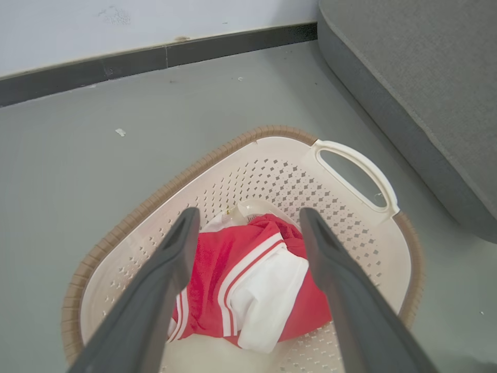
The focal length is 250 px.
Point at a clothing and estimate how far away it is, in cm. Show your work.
Pixel: (251, 301)
Edges: (221, 230), (256, 350)
Span in pixels = sqrt((256 - 221)**2 + (350 - 230)**2) = 125 px
True span ~ 13.4 cm
Depth = focal length * true span / span in pixels = 250 * 13.4 / 125 = 26.8 cm
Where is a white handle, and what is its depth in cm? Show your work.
Pixel: (385, 210)
Edges: (320, 140), (399, 210)
Span in pixels = sqrt((399 - 320)**2 + (210 - 140)**2) = 106 px
True span ~ 10.5 cm
Depth = focal length * true span / span in pixels = 250 * 10.5 / 106 = 24.8 cm
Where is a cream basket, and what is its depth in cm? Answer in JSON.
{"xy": [269, 167], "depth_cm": 31.2}
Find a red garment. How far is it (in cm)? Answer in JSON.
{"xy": [235, 249], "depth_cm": 26.7}
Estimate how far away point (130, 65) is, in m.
0.422
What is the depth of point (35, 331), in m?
0.249
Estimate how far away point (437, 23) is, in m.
0.316
